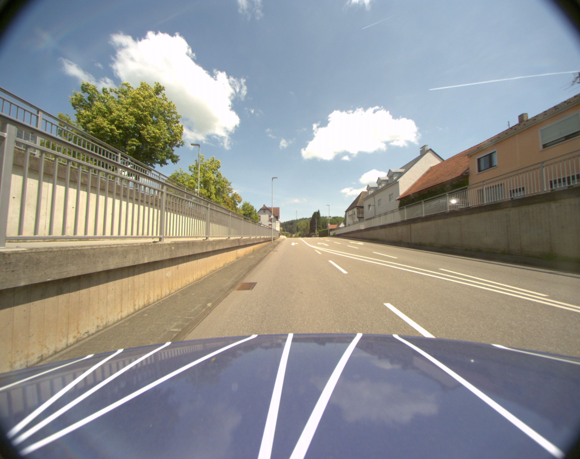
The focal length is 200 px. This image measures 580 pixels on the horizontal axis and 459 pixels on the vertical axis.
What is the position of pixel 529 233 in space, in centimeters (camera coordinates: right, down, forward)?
(988, 8, 843)

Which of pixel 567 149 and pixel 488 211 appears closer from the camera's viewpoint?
pixel 488 211

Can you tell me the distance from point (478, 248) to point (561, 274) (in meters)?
4.34

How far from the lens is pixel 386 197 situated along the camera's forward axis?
34.7 meters

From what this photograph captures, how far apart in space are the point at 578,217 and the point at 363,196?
45.3m

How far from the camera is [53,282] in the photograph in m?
2.26

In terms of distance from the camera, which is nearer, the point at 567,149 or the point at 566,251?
the point at 566,251

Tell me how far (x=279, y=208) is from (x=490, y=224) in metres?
64.0

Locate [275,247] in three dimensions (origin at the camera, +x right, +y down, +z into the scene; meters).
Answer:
(-1.54, 1.59, 20.16)

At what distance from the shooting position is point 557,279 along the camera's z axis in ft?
20.1

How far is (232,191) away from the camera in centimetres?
3577

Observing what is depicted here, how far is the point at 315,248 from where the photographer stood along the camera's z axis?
18294 mm

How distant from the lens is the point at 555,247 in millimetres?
7604

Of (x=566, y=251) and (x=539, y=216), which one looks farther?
(x=539, y=216)

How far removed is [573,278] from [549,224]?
8.53 ft

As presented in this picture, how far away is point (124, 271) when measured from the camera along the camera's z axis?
319cm

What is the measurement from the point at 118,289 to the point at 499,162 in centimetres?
2463

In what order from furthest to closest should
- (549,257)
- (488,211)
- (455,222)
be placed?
(455,222) → (488,211) → (549,257)

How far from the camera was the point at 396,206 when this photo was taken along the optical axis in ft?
104

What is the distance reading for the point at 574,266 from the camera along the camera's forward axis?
7.03 meters

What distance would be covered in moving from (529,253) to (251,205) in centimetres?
4738

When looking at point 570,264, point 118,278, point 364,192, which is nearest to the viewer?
point 118,278

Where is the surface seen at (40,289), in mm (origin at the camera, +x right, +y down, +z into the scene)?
(-2625, 597, 2133)
